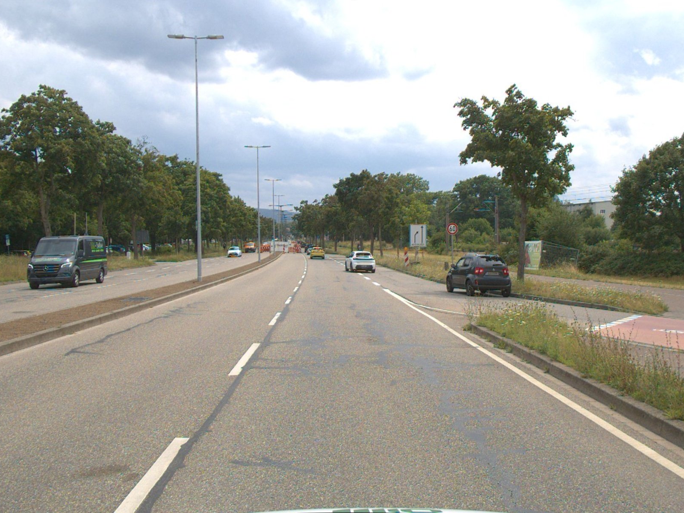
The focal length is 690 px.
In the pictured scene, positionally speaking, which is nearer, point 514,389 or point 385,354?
point 514,389

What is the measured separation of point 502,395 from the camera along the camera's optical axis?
7.53m

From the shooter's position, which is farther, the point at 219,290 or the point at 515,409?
the point at 219,290

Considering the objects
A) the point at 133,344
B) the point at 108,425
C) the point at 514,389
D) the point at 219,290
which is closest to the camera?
the point at 108,425

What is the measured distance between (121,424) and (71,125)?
4592cm

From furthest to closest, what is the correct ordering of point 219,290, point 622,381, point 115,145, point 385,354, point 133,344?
point 115,145 > point 219,290 > point 133,344 > point 385,354 > point 622,381

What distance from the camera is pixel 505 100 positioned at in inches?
1140

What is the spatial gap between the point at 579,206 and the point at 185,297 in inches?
2074

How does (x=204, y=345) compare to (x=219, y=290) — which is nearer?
(x=204, y=345)

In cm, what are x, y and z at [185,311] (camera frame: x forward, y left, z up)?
(1748, 395, -131)

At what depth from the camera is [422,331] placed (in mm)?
13482

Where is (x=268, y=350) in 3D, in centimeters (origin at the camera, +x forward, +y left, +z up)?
(1067, 113, -138)

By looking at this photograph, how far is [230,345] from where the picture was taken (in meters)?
11.1

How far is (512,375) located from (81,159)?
46159 mm

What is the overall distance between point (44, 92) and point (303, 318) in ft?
123

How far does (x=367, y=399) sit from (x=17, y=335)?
264 inches

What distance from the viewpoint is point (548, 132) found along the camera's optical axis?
1126 inches

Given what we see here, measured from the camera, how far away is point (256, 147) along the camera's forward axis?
63083 millimetres

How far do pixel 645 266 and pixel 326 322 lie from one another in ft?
165

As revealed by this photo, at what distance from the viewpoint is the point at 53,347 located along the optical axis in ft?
35.1

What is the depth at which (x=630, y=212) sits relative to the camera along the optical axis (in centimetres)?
5762

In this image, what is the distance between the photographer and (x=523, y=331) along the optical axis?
11.2m

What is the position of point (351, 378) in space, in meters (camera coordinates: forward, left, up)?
(8.35, -0.12, -1.41)
